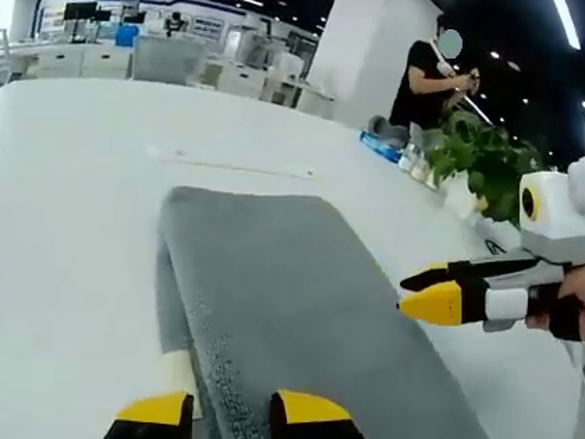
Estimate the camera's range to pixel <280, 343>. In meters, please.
I'd estimate 0.143 meters.
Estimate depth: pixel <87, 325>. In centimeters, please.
12.6 centimeters.
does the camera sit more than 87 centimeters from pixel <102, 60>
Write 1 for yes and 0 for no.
1
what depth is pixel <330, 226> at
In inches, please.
11.1 inches from the camera.
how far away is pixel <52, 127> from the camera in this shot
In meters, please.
The depth is 0.311 meters.
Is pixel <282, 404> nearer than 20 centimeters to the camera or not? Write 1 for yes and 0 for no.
1
